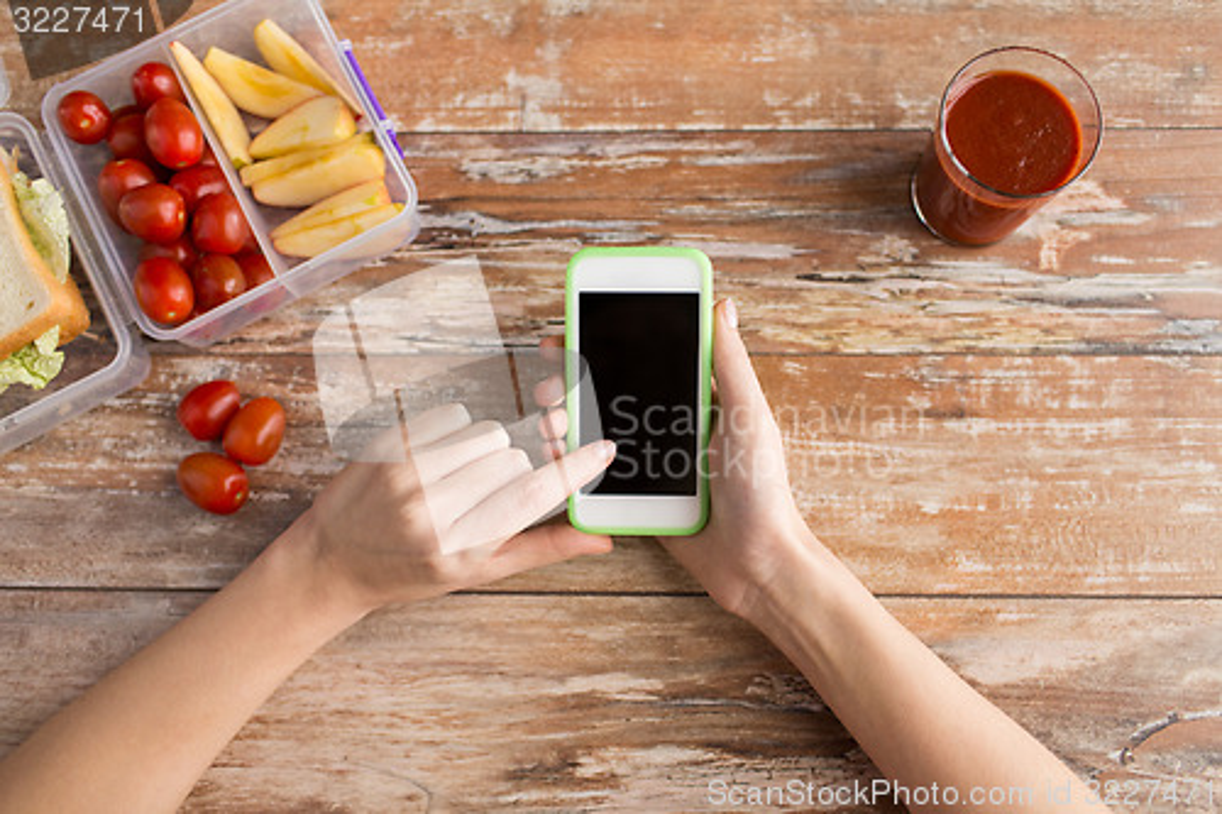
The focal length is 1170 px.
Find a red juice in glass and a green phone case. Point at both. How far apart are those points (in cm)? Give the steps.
Red juice in glass: at (1005, 145), depth: about 51.6 cm
Green phone case: at (702, 382), depth: about 51.8 cm
Offset in the image plane: about 16.9 cm
Depth offset = 51.8 - 51.6 = 0.2 cm
Total distance = sqrt(offset in the image plane^2 + depth offset^2) = sqrt(16.9^2 + 0.2^2) = 16.9 cm
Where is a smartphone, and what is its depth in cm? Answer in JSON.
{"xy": [641, 385], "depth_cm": 52.0}
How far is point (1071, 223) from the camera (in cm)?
56.7
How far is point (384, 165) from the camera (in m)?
0.548
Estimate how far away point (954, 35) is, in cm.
57.6
